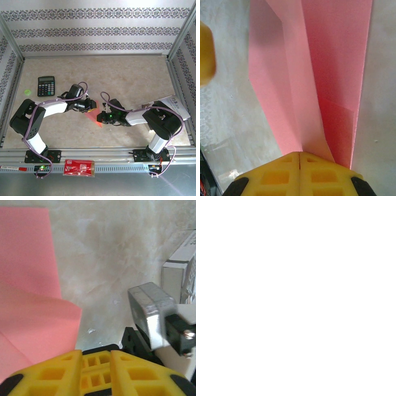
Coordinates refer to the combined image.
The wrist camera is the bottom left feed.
The gap between the jaw tips and the paper at (12, 301) is about 65 millimeters.
